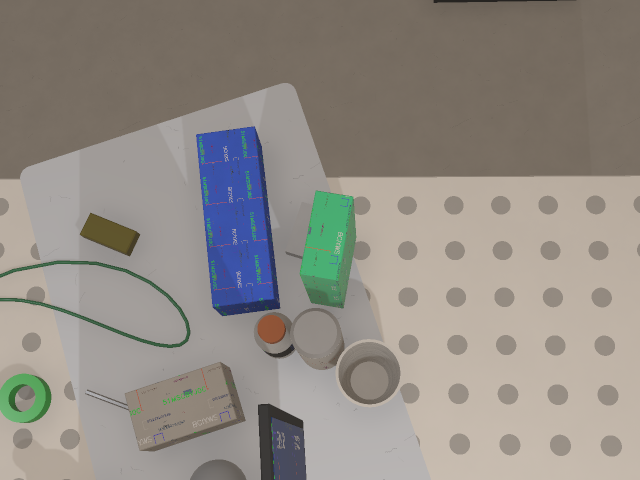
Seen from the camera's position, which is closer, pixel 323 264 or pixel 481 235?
pixel 323 264

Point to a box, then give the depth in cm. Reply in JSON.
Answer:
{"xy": [237, 222], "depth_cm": 100.3}

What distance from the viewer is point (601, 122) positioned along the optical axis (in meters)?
2.03

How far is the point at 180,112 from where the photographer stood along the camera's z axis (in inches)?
82.37

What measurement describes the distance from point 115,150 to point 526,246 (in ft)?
1.72

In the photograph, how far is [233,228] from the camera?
3.286ft

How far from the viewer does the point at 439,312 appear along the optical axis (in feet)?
3.39

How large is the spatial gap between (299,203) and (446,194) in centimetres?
18.1

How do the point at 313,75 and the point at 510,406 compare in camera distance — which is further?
the point at 313,75

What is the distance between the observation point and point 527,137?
2.03 metres

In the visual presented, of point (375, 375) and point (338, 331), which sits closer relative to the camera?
point (338, 331)

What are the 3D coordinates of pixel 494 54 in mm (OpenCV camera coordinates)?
(416, -443, 2082)

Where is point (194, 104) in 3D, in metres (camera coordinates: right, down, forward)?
(-0.301, -0.325, 2.095)

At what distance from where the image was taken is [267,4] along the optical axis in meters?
2.15

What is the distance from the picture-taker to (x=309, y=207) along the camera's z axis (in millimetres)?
1056

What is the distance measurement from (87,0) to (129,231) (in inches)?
51.62

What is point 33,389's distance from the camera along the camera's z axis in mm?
1021

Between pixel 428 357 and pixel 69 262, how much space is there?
0.45m
